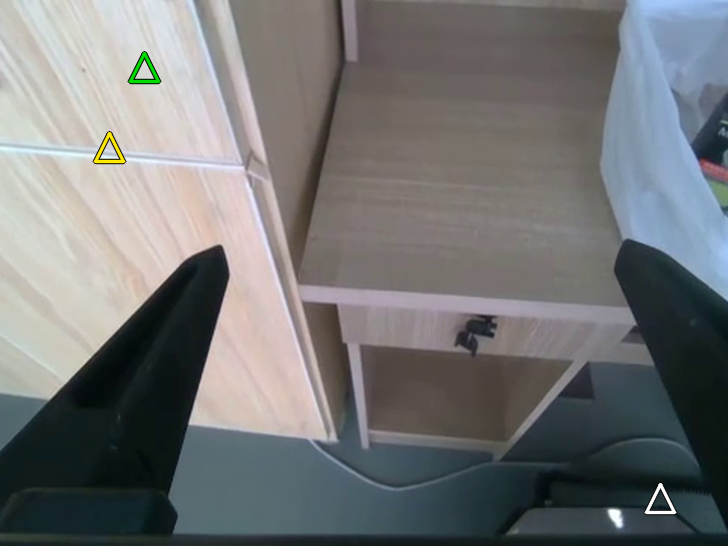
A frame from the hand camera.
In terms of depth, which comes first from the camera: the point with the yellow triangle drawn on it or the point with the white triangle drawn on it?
That's the point with the yellow triangle drawn on it.
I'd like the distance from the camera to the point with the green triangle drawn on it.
Approximately 12.2 in.
